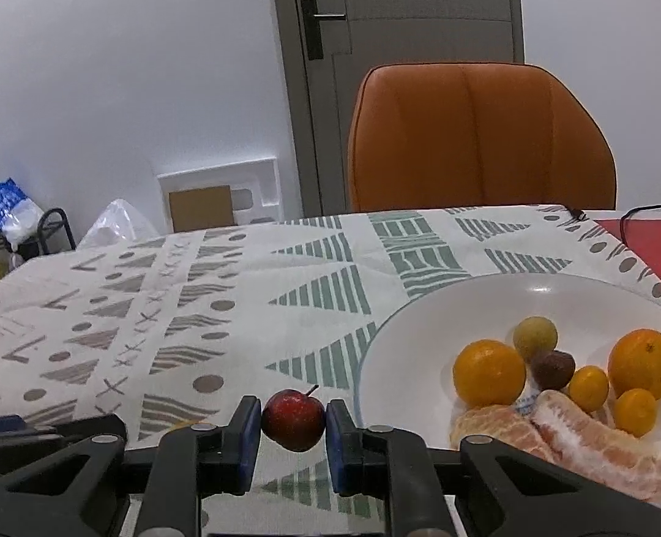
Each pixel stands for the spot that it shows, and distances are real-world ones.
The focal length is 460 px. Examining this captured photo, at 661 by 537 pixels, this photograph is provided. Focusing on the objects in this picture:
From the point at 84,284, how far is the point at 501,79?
2.342ft

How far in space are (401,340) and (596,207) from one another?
622 millimetres

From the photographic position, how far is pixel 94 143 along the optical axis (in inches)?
62.06

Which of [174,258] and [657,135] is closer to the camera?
[174,258]

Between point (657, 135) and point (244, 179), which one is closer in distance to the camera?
point (657, 135)

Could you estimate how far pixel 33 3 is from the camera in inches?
50.74

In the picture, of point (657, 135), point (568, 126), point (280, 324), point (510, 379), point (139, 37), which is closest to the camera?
point (510, 379)

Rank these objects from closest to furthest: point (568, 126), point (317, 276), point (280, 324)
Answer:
point (280, 324) < point (317, 276) < point (568, 126)

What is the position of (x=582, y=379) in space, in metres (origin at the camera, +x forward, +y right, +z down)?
(0.206, 0.132, 0.055)

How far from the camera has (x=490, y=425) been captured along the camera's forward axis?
0.190 m

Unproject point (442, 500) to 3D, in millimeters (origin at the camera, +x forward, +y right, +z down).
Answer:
(66, 19, 37)

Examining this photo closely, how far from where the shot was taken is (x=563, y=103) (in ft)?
2.237

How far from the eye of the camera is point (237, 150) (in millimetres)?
1628

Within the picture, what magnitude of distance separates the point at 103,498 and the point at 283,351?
0.219 metres

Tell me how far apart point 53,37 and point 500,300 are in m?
1.847

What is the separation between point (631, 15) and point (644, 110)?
24.4cm

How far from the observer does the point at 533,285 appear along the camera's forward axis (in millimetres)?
269

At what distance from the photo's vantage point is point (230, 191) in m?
1.665

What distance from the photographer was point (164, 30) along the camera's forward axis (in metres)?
1.413

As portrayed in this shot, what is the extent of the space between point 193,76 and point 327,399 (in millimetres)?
1552

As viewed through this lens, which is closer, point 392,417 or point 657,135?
point 392,417

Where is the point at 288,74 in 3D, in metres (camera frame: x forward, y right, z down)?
(1.515, -0.139, -0.689)

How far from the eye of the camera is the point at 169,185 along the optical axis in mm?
1636
